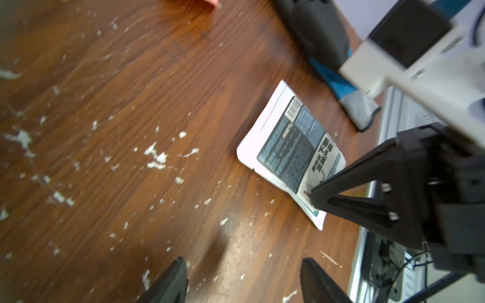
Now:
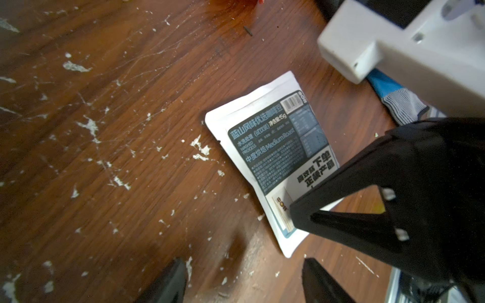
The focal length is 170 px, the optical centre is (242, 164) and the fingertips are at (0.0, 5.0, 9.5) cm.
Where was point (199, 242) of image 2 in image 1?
[157, 253]
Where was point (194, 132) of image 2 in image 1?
[149, 139]
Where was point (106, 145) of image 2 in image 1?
[43, 159]
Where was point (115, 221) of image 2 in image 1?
[56, 240]
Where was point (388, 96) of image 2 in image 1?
[345, 98]
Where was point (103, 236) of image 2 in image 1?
[42, 260]
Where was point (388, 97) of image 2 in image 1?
[345, 99]
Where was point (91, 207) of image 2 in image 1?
[25, 228]
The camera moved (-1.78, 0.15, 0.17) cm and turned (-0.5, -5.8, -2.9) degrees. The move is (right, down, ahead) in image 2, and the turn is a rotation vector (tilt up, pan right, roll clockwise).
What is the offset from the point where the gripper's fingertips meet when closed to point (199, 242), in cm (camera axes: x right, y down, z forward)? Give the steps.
Same point in image 1: (157, 253)
Lens distortion: small
With the camera's turn undone = (157, 253) rotated by (0.5, 5.8, 2.9) degrees = (174, 243)
Parallax in x = 174 - 199 = -25 px
Pixels from centre = 174 - 242 = -68 px
Depth = (focal length · move right - pixels from centre · move ahead) / parallax = (170 · (-1.78) - (-68) · 0.17) / (-25) = (-302.6 - (-11.56)) / (-25) = -291.04 / (-25) = 11.6 cm
Right of the camera ≈ -2.9 cm
Down from the camera ≈ 5.0 cm
Offset = (right, down, depth) - fingertips = (-2.9, 5.0, 11.6) - (0.0, 5.0, 9.5) = (-2.9, 0.0, 2.1) cm
Between the fingers? no
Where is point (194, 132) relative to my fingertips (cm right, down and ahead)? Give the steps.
Same point in image 1: (149, 139)
Lens distortion: small
With the camera's turn undone = (149, 139) rotated by (0.5, 5.8, 2.9) degrees = (171, 135)
Parallax in x = 171 - 194 = -23 px
Pixels from centre = 171 - 242 = -71 px
Depth = (focal length · move right - pixels from centre · move ahead) / parallax = (170 · (-1.78) - (-71) · 0.17) / (-23) = (-302.6 - (-12.07)) / (-23) = -290.53 / (-23) = 12.6 cm
Right of the camera ≈ -3.6 cm
Down from the camera ≈ -2.2 cm
Offset = (right, down, depth) - fingertips = (-3.6, -2.2, 12.6) - (0.0, 5.0, 9.5) = (-3.6, -7.2, 3.1) cm
Between the fingers? no
